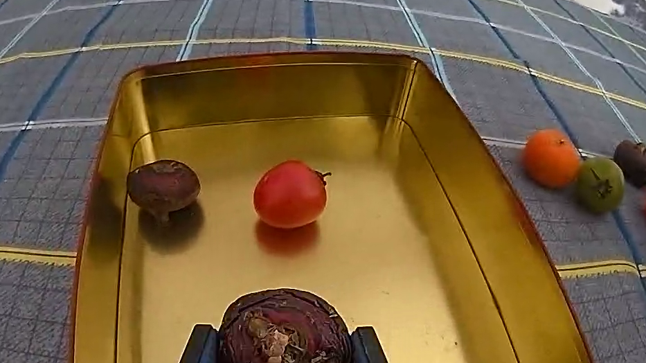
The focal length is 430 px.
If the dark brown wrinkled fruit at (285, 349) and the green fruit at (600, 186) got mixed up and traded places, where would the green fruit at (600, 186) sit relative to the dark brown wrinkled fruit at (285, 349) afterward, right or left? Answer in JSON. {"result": "left"}
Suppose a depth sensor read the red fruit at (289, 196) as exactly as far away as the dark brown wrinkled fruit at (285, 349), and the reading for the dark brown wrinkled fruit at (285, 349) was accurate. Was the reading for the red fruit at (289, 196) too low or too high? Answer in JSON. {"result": "too low"}
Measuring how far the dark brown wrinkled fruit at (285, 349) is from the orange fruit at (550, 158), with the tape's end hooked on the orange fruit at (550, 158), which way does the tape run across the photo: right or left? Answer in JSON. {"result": "left"}
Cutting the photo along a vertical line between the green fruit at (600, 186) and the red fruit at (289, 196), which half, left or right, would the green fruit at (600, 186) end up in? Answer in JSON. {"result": "right"}
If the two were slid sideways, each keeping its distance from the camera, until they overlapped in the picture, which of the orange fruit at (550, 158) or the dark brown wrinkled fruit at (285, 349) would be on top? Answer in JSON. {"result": "the dark brown wrinkled fruit"}
